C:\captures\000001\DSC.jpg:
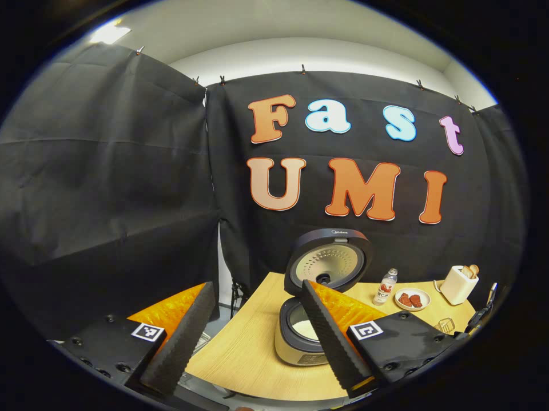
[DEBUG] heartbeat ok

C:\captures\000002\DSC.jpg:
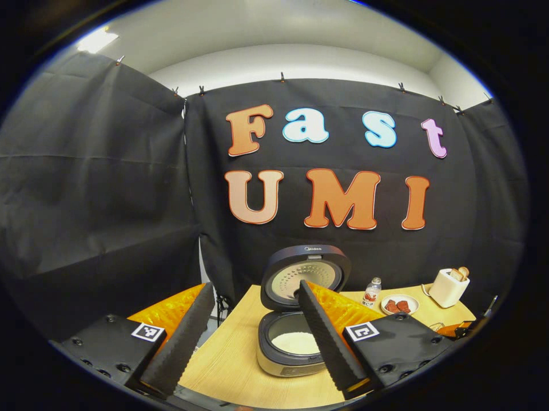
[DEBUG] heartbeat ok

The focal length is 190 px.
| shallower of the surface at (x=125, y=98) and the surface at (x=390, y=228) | surface at (x=125, y=98) |
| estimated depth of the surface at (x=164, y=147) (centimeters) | 72.9 |
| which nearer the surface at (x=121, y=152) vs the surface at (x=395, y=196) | surface at (x=121, y=152) |
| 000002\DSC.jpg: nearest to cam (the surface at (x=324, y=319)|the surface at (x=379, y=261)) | surface at (x=324, y=319) |
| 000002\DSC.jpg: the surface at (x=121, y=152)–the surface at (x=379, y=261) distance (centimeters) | 126.6 |
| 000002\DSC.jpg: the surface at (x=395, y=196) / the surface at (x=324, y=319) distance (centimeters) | 84.8 |
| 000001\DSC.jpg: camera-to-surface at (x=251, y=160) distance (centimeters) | 87.2 |
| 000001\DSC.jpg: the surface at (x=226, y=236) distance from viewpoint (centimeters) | 99.8 |
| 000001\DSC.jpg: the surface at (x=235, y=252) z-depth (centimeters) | 102.3 |
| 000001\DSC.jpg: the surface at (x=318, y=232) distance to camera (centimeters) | 37.4 |
